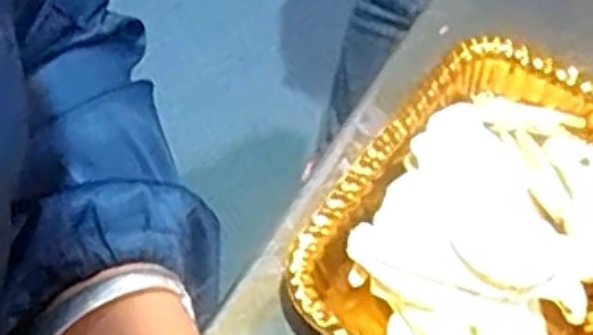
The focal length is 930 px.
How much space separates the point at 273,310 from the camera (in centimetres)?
37.8

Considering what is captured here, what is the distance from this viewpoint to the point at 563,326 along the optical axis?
0.39 meters

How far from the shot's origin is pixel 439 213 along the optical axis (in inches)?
15.12

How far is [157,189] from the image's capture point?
0.34 meters

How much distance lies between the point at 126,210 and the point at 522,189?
169 millimetres

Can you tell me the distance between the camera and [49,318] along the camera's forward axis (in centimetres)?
31.8

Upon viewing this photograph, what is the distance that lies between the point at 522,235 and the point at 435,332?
5.1cm

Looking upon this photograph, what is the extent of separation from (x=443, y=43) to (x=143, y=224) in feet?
0.69

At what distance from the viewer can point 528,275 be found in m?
0.36

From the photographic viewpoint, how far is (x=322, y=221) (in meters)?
0.39

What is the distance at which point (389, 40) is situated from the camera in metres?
1.04

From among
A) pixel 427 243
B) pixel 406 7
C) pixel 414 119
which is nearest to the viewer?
pixel 427 243

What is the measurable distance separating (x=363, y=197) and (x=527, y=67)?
0.381ft

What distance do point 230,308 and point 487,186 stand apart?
0.387 ft

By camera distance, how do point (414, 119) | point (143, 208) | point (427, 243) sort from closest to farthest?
point (143, 208), point (427, 243), point (414, 119)

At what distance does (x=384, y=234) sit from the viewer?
37.9cm

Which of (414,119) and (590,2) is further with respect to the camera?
(590,2)

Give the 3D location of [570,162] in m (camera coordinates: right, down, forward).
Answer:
(0.120, -0.003, 0.426)

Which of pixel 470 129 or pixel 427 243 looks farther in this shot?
pixel 470 129

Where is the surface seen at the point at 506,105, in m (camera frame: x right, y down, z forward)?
(0.097, -0.029, 0.442)

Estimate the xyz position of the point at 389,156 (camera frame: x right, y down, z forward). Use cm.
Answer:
(4.0, -0.5, 41.1)

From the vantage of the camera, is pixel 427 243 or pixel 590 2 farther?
pixel 590 2
